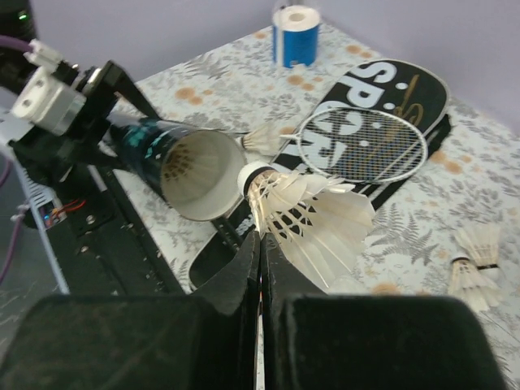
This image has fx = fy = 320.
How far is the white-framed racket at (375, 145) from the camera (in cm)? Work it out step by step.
True span ≈ 24.6 cm
Opposite edges: (296, 145), (426, 145)
Span in the image = 426 − 296 = 130 px
Distance = focal length × true span ÷ span in the image = 320 × 24.6 ÷ 130 = 60.6 cm
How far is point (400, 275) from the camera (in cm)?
48.3
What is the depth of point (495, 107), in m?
0.662
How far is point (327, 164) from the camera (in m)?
0.595
